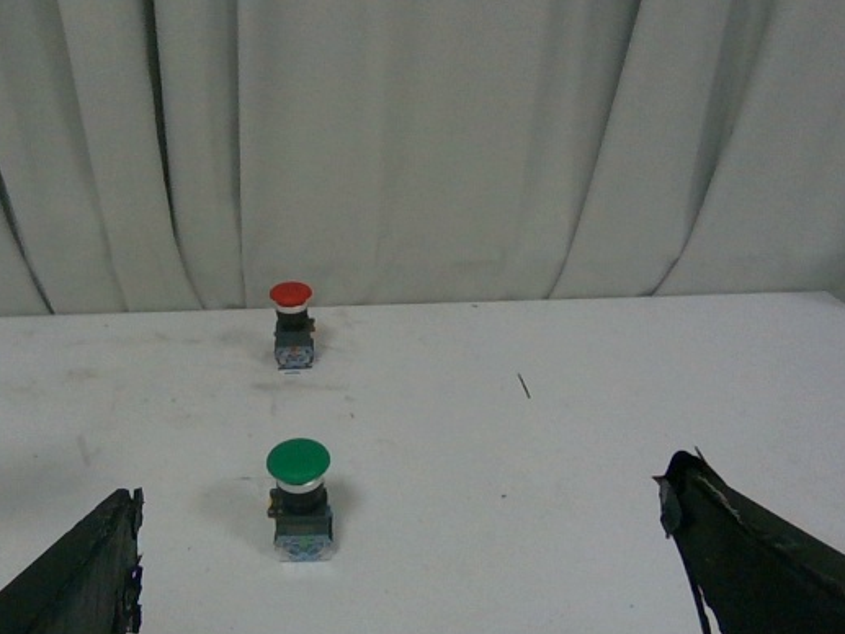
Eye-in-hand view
- sideways move to the green-capped button located at 298,461: Left: 1.0 in.
- jaw tips to the green-capped button located at 298,461 forward along the tool axis: 8.8 in.
